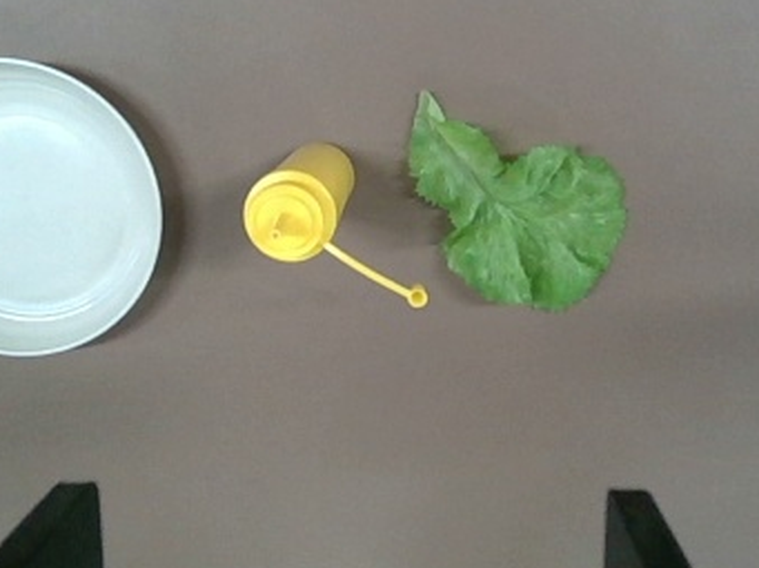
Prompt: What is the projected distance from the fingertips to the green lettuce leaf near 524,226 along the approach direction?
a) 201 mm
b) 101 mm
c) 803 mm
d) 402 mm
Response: d)

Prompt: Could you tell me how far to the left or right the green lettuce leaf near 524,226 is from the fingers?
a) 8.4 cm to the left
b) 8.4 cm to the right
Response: b)

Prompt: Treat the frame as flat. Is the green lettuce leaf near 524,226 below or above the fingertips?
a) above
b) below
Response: a)

